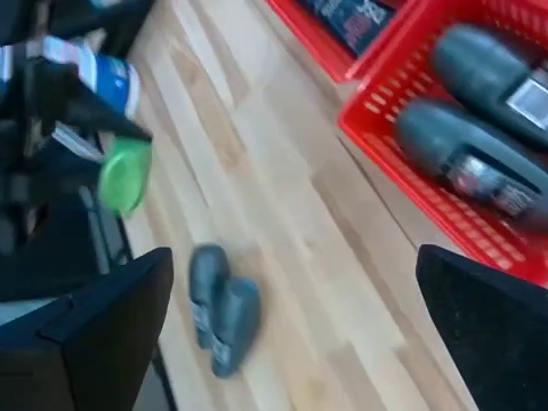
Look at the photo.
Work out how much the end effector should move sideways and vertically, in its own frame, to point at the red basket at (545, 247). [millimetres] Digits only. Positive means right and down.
[145, 39]
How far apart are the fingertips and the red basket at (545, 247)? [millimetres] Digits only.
174
